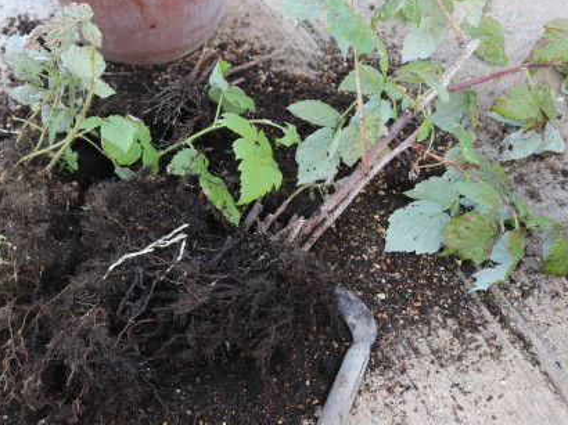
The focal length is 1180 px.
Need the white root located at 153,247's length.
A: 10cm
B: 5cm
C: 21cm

A

